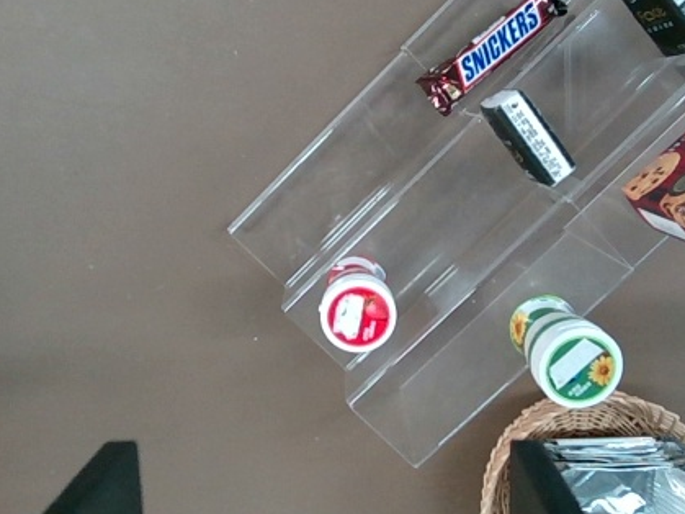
Question: How far back from the lens is the spot at pixel <680, 90>? No need to be exact. Spell it out.
Answer: Four hundred eighty-eight millimetres.

Question: Estimate the real-world distance between the spot at pixel <49, 387> and the spot at pixel <306, 247>. No need to be exact. Spell it out.
Answer: Two hundred eighty-one millimetres.

Question: i need the depth for the spot at pixel <306, 247>
No need to be exact. Spell it out.
Answer: Six hundred eleven millimetres.

Question: Calculate the distance from the spot at pixel <502, 81> to the spot at pixel <378, 421>. No need to be exact. Spell it out.
Answer: Three hundred sixteen millimetres.

